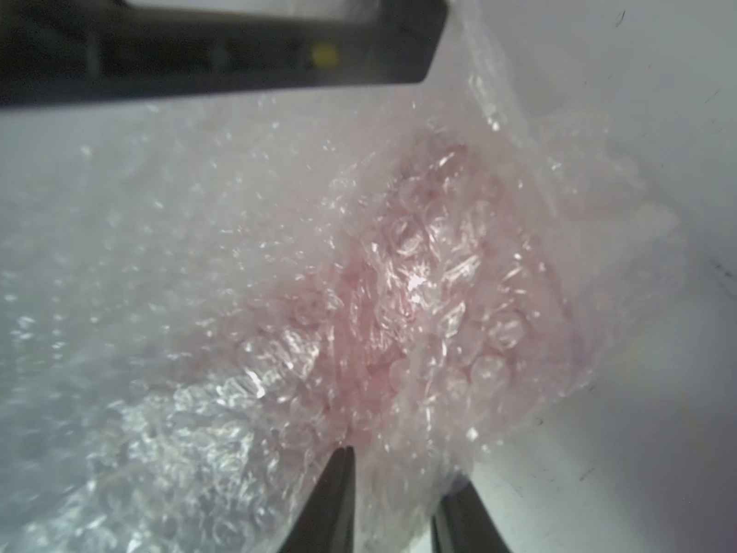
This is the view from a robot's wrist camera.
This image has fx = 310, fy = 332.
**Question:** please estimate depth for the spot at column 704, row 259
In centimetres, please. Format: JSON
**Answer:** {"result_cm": 14.9}

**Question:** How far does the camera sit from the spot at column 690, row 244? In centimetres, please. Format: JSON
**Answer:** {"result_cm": 15.0}

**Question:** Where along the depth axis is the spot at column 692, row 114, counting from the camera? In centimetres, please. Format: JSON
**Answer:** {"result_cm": 16.4}

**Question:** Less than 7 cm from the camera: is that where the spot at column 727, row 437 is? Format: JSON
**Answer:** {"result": false}

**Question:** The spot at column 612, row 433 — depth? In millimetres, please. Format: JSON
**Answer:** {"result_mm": 142}

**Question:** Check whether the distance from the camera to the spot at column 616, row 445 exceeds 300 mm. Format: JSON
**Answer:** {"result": false}

